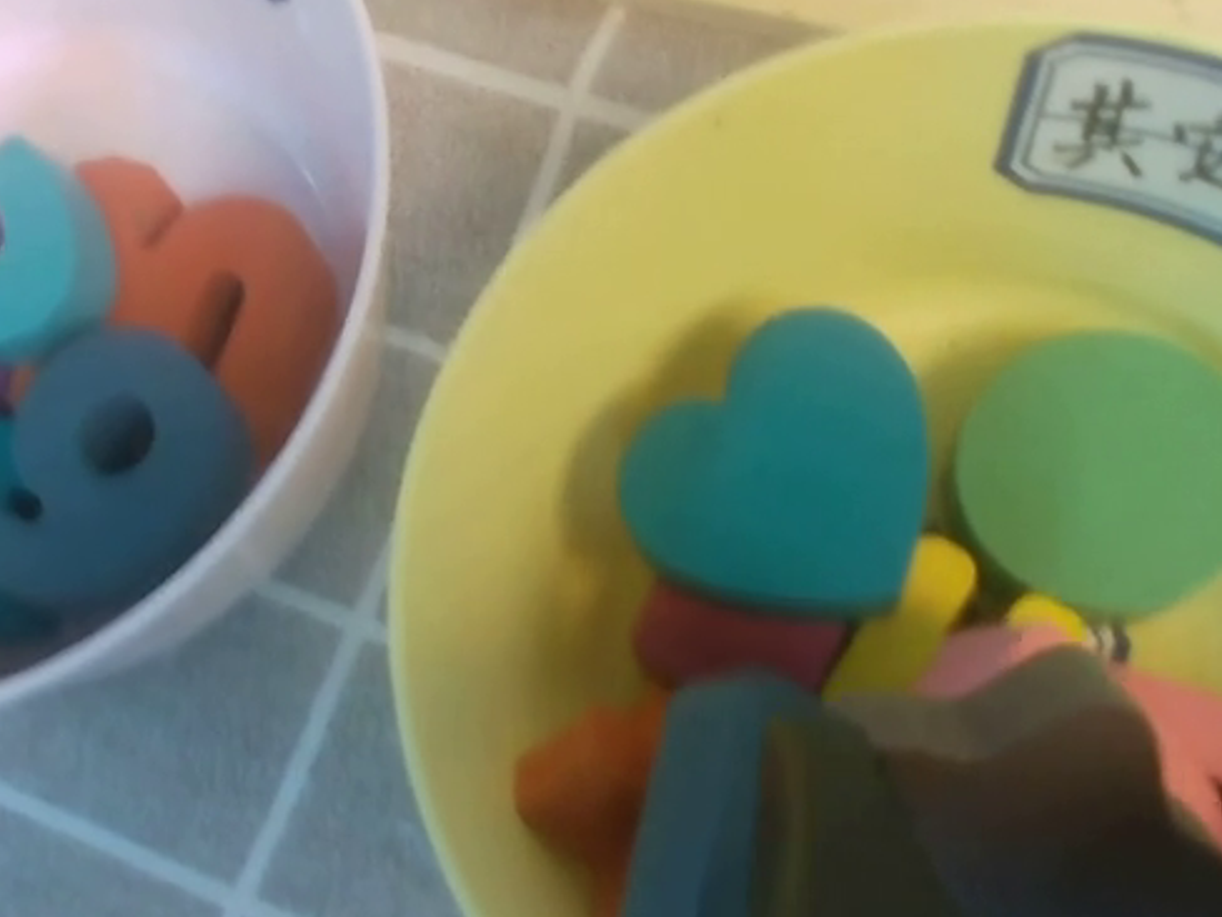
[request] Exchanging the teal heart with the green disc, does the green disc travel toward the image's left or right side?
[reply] Left.
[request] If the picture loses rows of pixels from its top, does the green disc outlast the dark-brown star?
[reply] No.
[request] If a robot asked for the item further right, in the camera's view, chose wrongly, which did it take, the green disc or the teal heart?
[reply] The teal heart.
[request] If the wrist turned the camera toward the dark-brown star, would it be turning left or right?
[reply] Right.
